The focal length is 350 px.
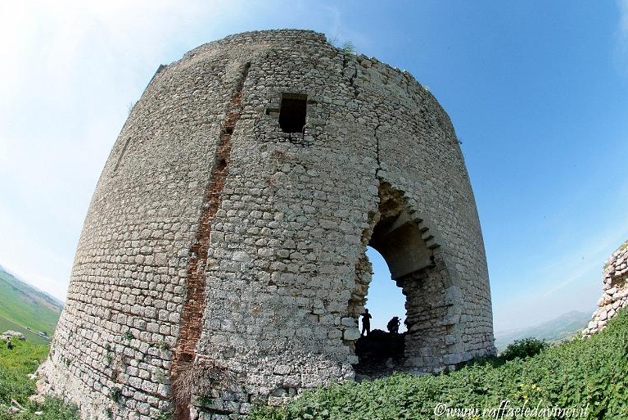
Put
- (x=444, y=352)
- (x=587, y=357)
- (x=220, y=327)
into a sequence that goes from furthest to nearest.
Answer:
(x=444, y=352) > (x=220, y=327) > (x=587, y=357)

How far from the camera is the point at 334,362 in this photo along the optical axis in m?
5.43

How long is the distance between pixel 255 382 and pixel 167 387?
1341 mm

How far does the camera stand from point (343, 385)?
524 centimetres

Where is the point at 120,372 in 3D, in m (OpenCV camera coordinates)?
(-3.14, 2.64, 5.77)

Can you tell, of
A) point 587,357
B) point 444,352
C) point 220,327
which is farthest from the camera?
point 444,352

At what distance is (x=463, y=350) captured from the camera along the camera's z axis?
6808mm

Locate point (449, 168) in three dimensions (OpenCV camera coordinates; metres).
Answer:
(3.29, -1.01, 8.52)

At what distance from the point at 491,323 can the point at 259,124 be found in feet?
23.3

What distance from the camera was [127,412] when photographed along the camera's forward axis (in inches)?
217

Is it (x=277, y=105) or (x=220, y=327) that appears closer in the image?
(x=220, y=327)

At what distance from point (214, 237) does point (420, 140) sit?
4942 mm

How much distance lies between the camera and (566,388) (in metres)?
3.78

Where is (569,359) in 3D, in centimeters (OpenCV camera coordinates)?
(353, 206, 487)

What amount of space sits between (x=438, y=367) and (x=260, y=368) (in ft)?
11.4

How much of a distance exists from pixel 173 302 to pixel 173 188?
7.05ft

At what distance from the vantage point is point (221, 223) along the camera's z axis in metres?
5.97

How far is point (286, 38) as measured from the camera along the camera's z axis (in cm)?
778

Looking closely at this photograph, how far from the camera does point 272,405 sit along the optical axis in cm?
511

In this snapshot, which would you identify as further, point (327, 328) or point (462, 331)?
point (462, 331)

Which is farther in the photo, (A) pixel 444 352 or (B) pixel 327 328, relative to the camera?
(A) pixel 444 352

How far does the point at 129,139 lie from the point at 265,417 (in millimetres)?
6885

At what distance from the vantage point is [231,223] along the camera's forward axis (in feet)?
19.6
